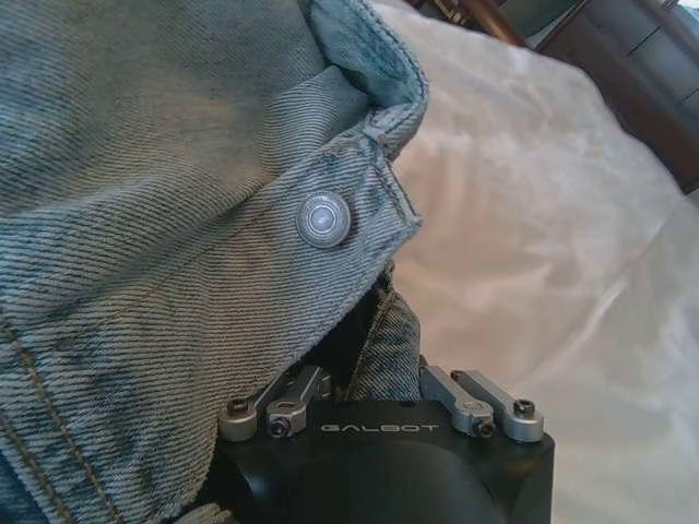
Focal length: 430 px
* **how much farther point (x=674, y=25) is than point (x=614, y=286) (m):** 1.64
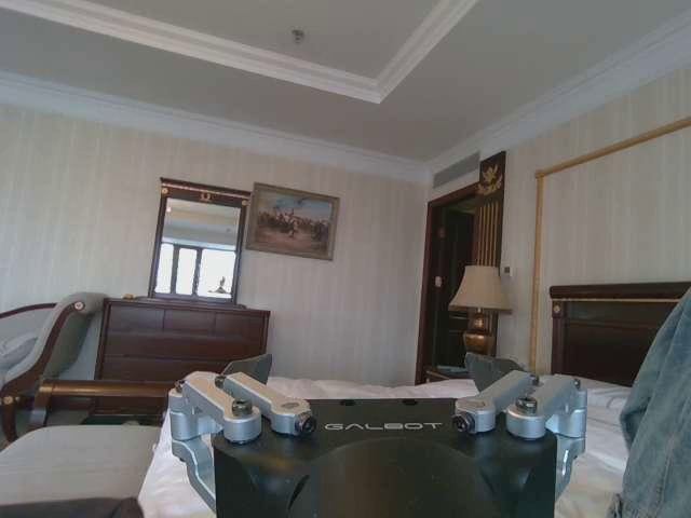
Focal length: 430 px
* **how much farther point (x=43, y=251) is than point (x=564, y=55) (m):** 0.79
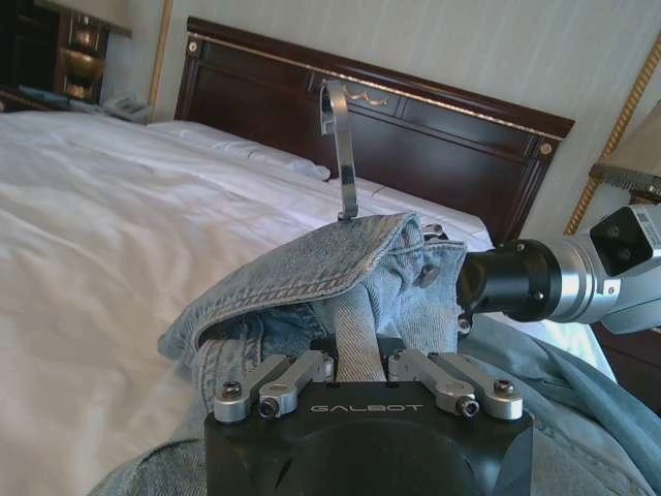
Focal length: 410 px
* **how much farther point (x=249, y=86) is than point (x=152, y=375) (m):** 1.76
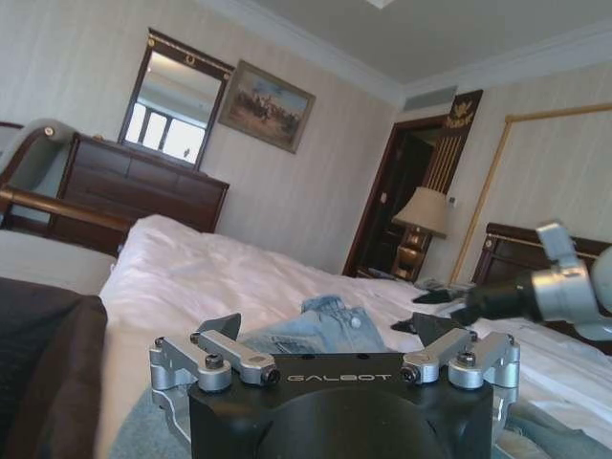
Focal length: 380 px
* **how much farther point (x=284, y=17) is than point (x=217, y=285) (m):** 2.59
